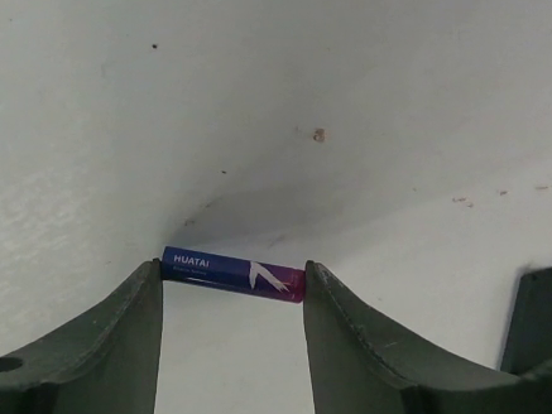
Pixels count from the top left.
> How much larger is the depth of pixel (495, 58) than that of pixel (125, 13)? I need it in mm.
30
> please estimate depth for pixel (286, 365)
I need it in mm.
182
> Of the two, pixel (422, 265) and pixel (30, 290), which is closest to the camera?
pixel (30, 290)
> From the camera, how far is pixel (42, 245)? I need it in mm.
141
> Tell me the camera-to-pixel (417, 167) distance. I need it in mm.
161
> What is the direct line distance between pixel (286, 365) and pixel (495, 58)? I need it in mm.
123
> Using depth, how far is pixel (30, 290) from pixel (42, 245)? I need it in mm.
16
